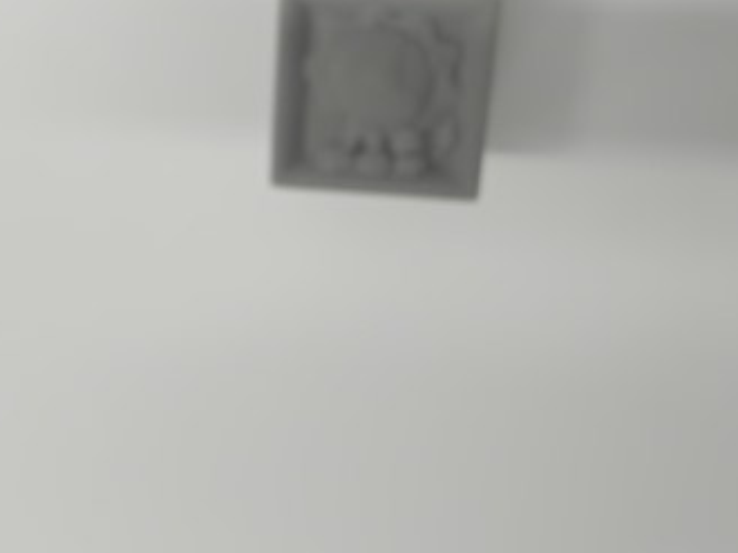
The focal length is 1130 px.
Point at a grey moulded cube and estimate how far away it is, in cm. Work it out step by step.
Pixel: (388, 43)
Opposite edges: (279, 69), (491, 85)
Apparent span = sqrt((491 - 279)^2 + (85 - 69)^2) = 213 px
Physical span: about 5.3 cm
Distance = focal length * physical span / apparent span = 1130 * 5.3 / 213 = 28.1 cm
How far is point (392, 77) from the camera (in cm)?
28.2
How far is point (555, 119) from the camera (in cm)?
33.8
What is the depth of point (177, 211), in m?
0.349
